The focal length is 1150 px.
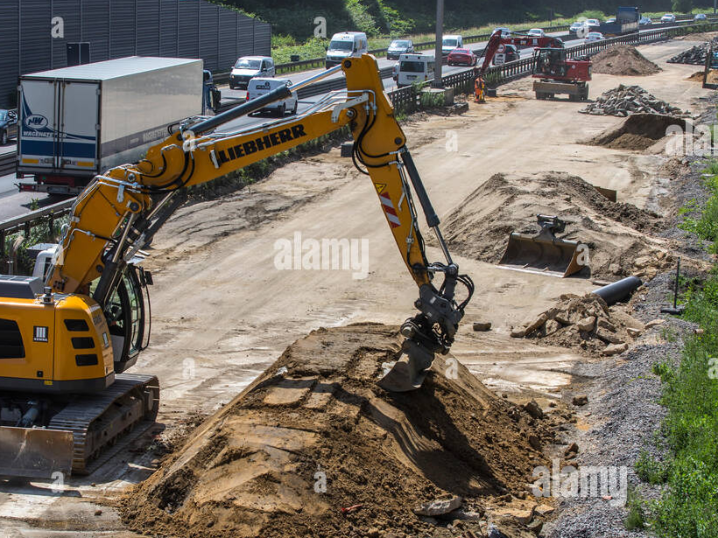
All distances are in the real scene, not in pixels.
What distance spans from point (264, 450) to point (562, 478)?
14.8ft

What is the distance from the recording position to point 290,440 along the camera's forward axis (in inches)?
594

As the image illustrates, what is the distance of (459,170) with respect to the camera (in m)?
42.8

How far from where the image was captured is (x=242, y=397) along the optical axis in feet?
56.2

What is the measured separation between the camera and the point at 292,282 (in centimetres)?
2790

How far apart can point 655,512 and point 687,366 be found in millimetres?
5932

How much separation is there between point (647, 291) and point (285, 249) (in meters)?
9.67

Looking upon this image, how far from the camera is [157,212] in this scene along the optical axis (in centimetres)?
1708

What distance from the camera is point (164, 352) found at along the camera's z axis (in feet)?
74.0

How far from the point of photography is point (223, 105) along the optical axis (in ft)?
175

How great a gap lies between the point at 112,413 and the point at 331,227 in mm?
16783

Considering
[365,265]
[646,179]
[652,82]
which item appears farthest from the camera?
[652,82]

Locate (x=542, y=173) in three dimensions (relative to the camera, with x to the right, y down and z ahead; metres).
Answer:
(5.73, -2.98, 36.23)

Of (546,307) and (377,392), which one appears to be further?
(546,307)

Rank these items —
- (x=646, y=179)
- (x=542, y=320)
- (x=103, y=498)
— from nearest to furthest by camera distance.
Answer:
(x=103, y=498), (x=542, y=320), (x=646, y=179)

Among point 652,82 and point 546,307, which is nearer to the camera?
point 546,307

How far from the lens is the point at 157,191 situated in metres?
16.7

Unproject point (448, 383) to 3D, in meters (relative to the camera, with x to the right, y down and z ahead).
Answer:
(1.41, 1.80, 18.03)

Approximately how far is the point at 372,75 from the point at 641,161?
31.4 metres

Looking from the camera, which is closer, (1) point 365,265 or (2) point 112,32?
(1) point 365,265

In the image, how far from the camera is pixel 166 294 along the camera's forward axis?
2656 centimetres

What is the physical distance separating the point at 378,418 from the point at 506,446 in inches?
88.0

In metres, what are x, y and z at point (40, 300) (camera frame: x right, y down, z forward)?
(-4.61, 0.46, 16.51)
